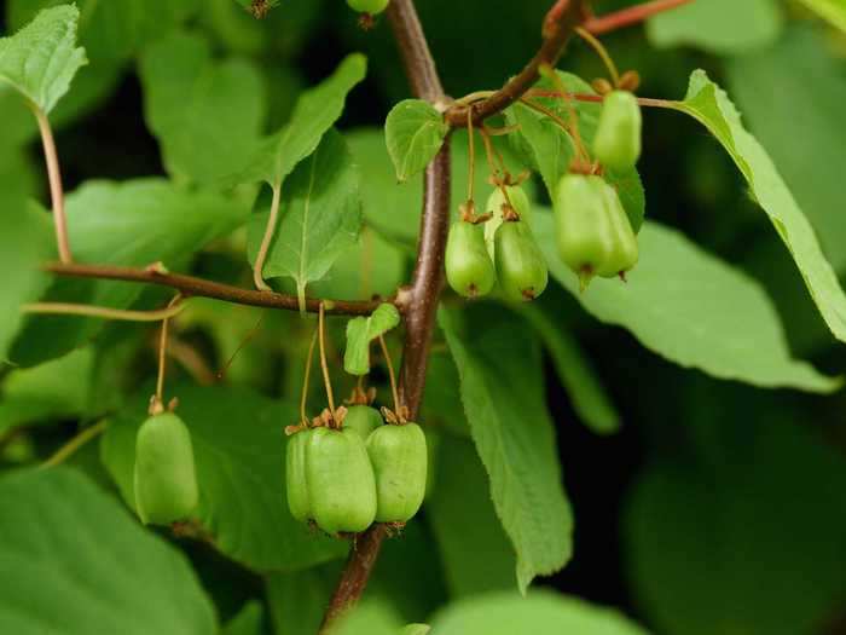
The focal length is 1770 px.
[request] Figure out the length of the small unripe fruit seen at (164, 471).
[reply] 0.024 meters
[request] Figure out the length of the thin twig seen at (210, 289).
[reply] 0.076 meters
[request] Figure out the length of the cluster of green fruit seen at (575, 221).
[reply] 0.049 meters
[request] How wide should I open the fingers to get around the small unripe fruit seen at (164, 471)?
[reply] 0.013 meters
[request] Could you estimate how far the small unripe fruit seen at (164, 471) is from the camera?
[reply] 0.375 meters
